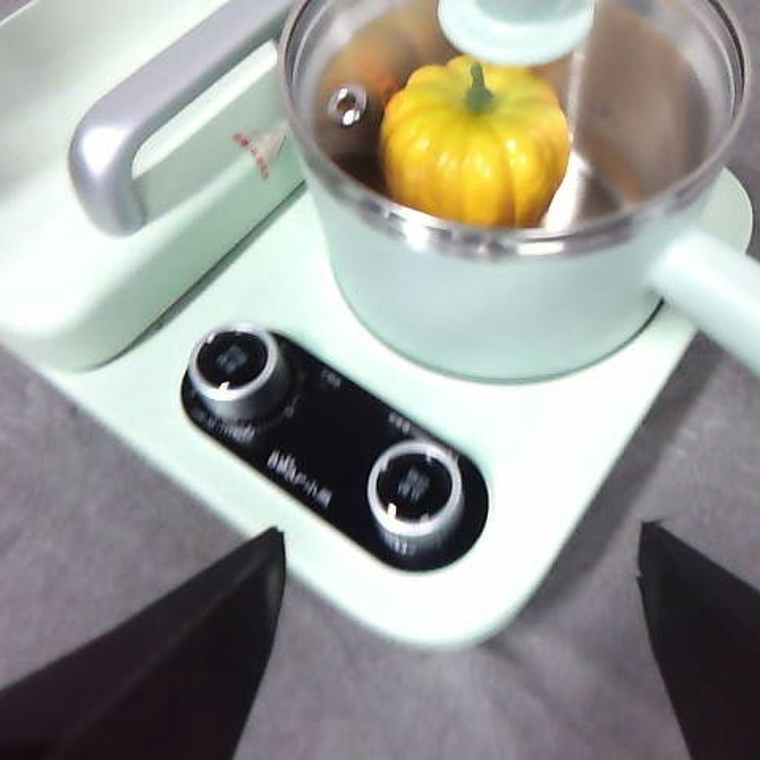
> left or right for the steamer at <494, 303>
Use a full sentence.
From the hand's current position, the steamer at <494, 303> is to the right.
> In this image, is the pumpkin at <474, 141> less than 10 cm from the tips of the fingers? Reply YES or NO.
NO
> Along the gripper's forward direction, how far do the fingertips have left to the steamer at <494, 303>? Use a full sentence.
Projected onto the approach axis, the distance from the fingertips to the steamer at <494, 303> comes to 125 mm.
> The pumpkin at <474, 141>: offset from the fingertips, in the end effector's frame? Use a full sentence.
Measured from the fingertips in the gripper frame, the pumpkin at <474, 141> lies 5 mm to the right, 57 mm up and 190 mm forward.
